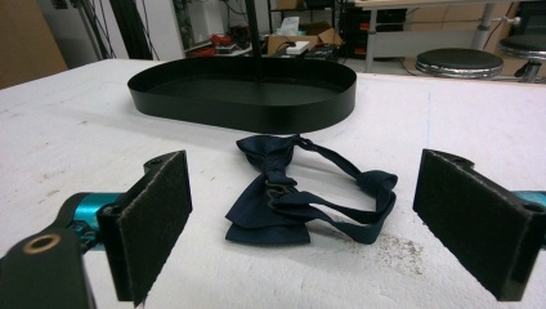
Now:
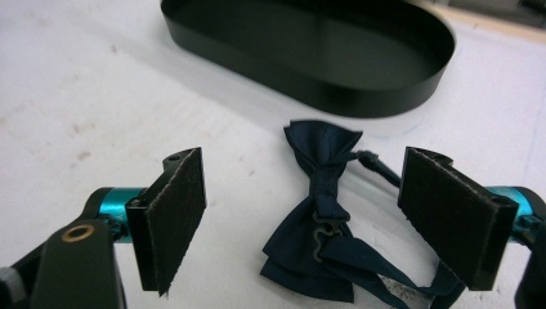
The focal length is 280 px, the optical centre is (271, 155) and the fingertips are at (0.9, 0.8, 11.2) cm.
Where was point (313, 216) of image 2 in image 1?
[265, 183]
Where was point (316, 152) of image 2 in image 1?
[263, 148]
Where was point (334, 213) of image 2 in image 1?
[282, 179]
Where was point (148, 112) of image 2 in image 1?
[116, 156]
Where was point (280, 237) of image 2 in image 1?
[239, 205]
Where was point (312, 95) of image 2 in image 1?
[257, 121]
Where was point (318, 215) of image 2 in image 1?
[269, 181]
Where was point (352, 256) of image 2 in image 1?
[299, 198]
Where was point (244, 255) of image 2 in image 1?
[209, 232]
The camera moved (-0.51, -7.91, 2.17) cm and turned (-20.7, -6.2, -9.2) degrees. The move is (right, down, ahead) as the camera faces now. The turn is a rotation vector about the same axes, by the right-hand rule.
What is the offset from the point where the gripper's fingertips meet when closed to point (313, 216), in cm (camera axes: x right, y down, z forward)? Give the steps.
Match in image 1: (265, 183)
Lens distortion: small
Without the rotation = (265, 183) rotated by (20.7, 6.2, 9.2) degrees = (300, 81)
Disparity in y = 81 - 216 = -135 px
Pixels from centre = 81 - 155 = -74 px
Depth = (focal length * move down - pixels from centre * move ahead) / disparity = (280 * (-7.91) - (-74) * 2.17) / (-135) = (-2214.8 - (-160.58)) / (-135) = -2054.22 / (-135) = 15.2 cm
Right of the camera = (x - centre x) * depth / focal length = (313 - 271) * 15.2 / 280 = 2.3 cm
Down from the camera = (y - centre y) * depth / focal length = (216 - 155) * 15.2 / 280 = 3.3 cm
From the fingertips = (right, down, depth) - fingertips = (2.3, 3.3, 15.2) - (0.9, 0.8, 11.2) = (1.4, 2.5, 4.0) cm
Would closing now pinch that exact spot? no
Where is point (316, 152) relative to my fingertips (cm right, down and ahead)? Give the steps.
Match in image 1: (263, 148)
Lens distortion: small
Without the rotation = (263, 148) rotated by (20.7, 6.2, 9.2) degrees = (304, 43)
Disparity in y = 43 - 152 = -109 px
Pixels from centre = 43 - 155 = -112 px
Depth = (focal length * move down - pixels from centre * move ahead) / disparity = (280 * (-7.91) - (-112) * 2.17) / (-109) = (-2214.8 - (-243.04)) / (-109) = -1971.76 / (-109) = 18.1 cm
Right of the camera = (x - centre x) * depth / focal length = (316 - 271) * 18.1 / 280 = 2.9 cm
Down from the camera = (y - centre y) * depth / focal length = (152 - 155) * 18.1 / 280 = -0.2 cm
From the fingertips = (right, down, depth) - fingertips = (2.9, -0.2, 18.1) - (0.9, 0.8, 11.2) = (2.0, -1.0, 6.9) cm
Would closing now pinch that exact spot? no
